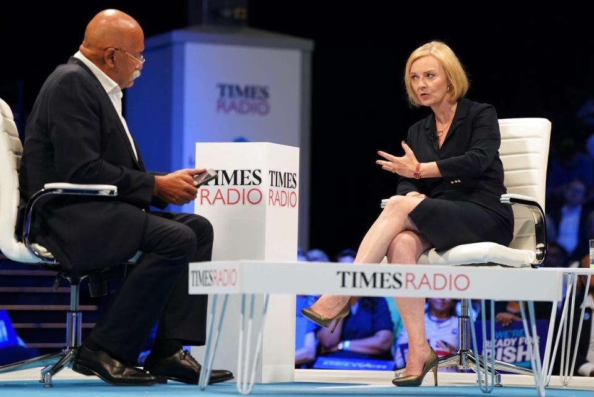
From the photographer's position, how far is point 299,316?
11.5 m

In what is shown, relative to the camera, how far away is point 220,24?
16.5 meters

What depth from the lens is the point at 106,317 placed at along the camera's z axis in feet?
20.2

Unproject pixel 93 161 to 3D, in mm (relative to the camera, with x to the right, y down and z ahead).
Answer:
(-704, -128, 6238)

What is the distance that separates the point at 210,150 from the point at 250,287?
1942 millimetres

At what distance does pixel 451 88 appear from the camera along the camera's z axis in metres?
7.84

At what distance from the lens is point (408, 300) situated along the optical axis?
6.81 metres

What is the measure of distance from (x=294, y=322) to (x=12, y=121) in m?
1.37

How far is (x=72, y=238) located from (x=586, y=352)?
442 centimetres

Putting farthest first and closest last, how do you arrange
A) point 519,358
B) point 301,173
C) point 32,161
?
1. point 301,173
2. point 519,358
3. point 32,161

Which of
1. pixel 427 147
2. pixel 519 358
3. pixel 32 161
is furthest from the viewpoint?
pixel 519 358

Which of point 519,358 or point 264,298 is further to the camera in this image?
point 519,358

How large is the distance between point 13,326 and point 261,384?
17.2 ft

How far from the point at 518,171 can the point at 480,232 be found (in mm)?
855

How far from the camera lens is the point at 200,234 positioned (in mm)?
6703

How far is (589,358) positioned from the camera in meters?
9.76

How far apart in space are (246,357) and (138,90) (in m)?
11.1

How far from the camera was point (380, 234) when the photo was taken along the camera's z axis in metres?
7.00

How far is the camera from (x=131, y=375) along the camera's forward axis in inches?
239

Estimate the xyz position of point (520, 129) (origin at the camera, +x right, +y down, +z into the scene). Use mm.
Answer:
(1021, -314, 8250)

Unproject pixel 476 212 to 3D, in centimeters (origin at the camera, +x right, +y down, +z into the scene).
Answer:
(74, 6, 742)

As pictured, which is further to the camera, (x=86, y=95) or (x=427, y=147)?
(x=427, y=147)

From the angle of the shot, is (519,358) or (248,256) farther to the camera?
(519,358)
